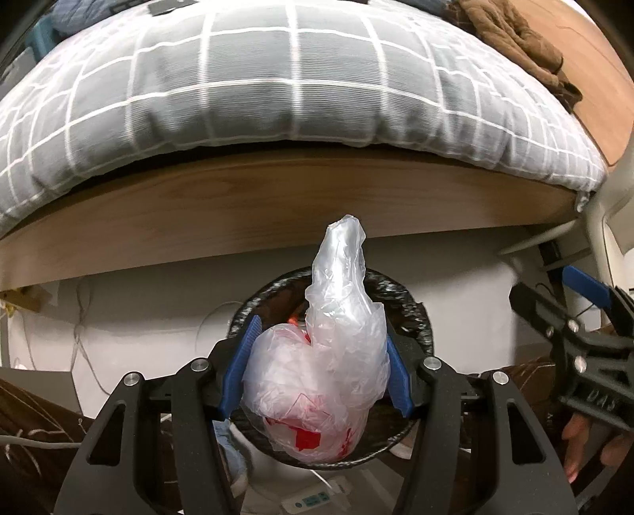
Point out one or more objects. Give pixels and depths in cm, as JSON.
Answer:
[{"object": "crumpled plastic bag", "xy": [328, 356], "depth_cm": 7.6}]

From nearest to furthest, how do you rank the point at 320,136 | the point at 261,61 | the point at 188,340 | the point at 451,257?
1. the point at 261,61
2. the point at 320,136
3. the point at 188,340
4. the point at 451,257

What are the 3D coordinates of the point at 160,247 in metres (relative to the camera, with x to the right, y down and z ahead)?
(-0.182, -0.015, 0.248)

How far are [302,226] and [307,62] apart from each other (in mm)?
192

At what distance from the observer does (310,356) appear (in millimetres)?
78

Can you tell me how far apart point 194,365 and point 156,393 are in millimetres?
18

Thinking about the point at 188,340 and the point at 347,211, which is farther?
the point at 188,340

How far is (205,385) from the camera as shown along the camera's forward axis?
0.07 m

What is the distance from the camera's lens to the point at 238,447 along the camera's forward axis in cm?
40.1

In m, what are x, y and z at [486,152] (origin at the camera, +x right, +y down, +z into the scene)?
(0.150, -0.094, 0.158)

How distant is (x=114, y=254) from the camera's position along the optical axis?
23.1cm

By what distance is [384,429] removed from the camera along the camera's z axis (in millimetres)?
273

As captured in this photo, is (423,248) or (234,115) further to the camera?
(423,248)

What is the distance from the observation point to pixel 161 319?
1.594ft

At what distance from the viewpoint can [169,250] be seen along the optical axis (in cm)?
25.9

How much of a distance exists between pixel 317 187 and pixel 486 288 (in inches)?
28.51

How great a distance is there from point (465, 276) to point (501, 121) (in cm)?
61.6

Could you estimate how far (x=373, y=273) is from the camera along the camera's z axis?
0.33 metres
